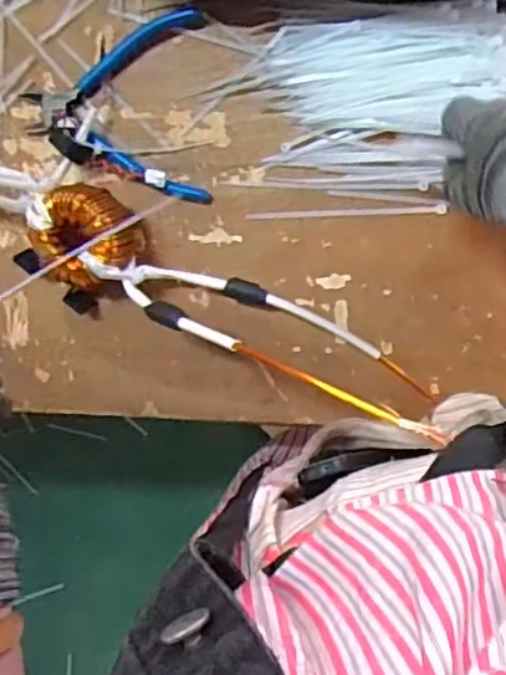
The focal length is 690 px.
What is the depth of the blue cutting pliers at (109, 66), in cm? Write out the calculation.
Edge pixels: (182, 7), (182, 201)
Actual size across the view ≈ 14.1 cm
Size in the image = 201 − 7 = 194 px
Depth = focal length × actual size ÷ size in the image = 690 × 14.1 ÷ 194 = 50.1 cm
